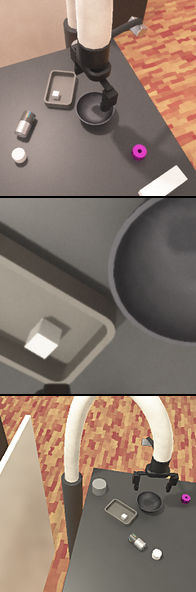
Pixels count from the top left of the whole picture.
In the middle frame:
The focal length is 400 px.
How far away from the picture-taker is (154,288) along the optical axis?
0.805 feet

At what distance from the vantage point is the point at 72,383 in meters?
0.315

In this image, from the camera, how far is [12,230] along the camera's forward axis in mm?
244

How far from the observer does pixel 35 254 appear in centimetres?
25.1

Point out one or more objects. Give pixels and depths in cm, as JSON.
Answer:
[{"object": "cube", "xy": [44, 338], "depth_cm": 26.5}, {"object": "tray", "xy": [14, 304], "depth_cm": 27.2}]

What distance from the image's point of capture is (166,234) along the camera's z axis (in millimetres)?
230

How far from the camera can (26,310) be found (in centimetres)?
27.4
